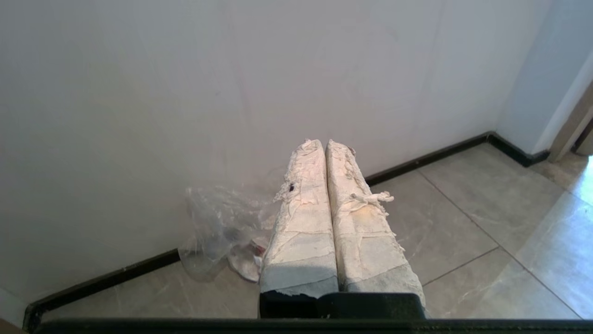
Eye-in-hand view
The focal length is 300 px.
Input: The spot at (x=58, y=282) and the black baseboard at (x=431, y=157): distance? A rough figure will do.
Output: Roughly 1.21 meters in a straight line.
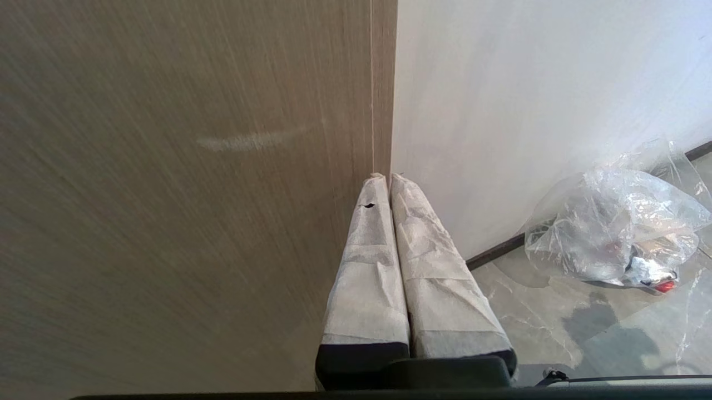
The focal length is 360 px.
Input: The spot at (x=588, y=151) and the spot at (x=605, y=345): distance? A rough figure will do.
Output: Roughly 0.39 meters in a straight line.
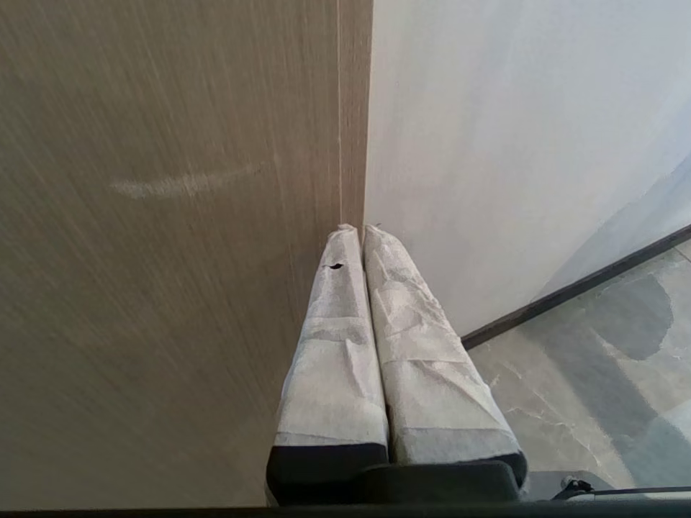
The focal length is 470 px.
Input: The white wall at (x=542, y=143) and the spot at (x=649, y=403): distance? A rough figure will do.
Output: Roughly 0.56 meters in a straight line.
